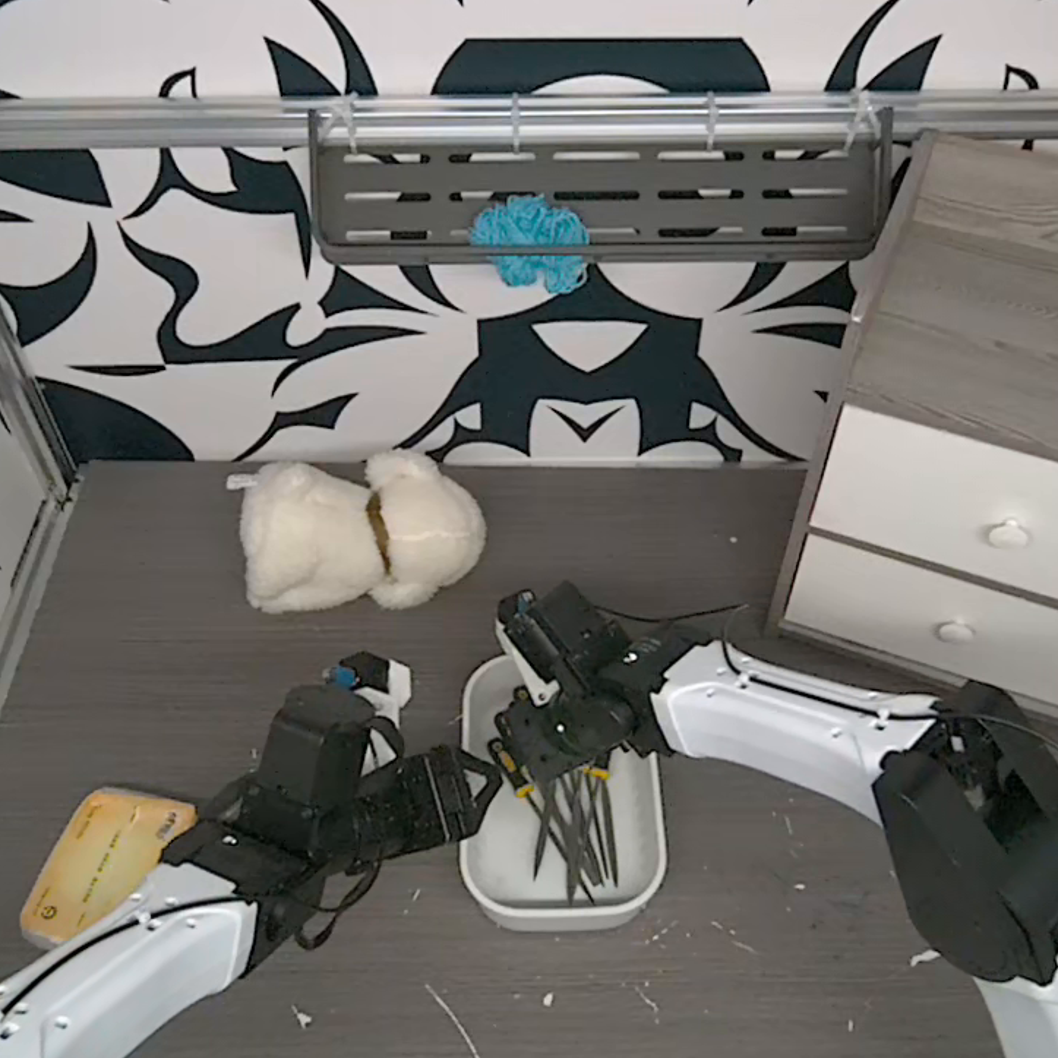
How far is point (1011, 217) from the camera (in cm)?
95.1
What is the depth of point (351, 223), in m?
0.950
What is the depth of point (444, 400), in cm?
120.5
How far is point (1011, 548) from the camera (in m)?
0.858
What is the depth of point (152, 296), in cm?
109.0
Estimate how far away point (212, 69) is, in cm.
92.5
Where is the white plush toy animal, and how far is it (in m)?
(312, 539), 1.010 m
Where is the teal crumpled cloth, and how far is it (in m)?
(517, 220), 0.923 m
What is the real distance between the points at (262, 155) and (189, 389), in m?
0.288
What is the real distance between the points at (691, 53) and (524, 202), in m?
0.186
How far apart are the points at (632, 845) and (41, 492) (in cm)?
78.4
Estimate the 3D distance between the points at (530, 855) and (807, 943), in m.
0.235
